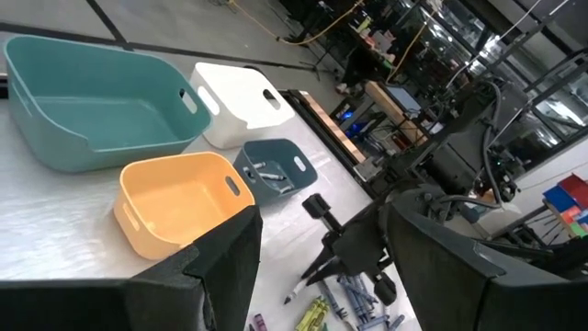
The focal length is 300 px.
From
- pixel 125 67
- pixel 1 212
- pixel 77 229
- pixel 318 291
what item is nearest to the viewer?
pixel 1 212

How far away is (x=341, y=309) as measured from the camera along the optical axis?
464 millimetres

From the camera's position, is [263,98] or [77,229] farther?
[263,98]

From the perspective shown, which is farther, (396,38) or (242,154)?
(396,38)

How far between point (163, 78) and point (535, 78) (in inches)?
160.41

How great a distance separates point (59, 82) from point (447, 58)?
3680 mm

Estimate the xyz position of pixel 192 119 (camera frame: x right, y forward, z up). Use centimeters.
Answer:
(-15.8, 45.2, 7.5)

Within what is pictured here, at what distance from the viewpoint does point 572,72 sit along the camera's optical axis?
10.126ft

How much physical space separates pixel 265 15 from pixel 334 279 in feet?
13.529

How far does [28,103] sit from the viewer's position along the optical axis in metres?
0.272

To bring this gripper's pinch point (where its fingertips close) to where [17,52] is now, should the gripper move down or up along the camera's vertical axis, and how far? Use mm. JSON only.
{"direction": "up", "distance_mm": 140}

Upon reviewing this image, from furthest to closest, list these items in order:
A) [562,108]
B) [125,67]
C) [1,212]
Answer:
[562,108]
[125,67]
[1,212]

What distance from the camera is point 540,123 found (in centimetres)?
328.5

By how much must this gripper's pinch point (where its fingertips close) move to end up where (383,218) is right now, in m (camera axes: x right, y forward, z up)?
(0.098, 0.259, -0.042)

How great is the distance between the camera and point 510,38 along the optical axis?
320.2 cm

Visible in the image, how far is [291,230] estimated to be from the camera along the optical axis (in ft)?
1.731

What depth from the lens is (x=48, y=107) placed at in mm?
354

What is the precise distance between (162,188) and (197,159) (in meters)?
0.058

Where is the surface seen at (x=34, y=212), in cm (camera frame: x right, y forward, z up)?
(-25.1, 28.2, -4.2)

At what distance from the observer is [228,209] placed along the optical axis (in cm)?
43.0

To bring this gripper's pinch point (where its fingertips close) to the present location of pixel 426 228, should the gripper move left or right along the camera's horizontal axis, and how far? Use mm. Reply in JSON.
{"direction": "right", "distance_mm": 27}

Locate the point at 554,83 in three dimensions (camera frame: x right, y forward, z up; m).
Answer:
(2.779, 3.166, 0.920)

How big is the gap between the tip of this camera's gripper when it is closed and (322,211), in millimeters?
332

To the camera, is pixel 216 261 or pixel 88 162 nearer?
pixel 216 261

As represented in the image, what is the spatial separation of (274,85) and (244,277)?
2789mm

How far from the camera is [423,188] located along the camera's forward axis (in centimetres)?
34.2

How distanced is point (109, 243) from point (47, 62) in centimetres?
21.9
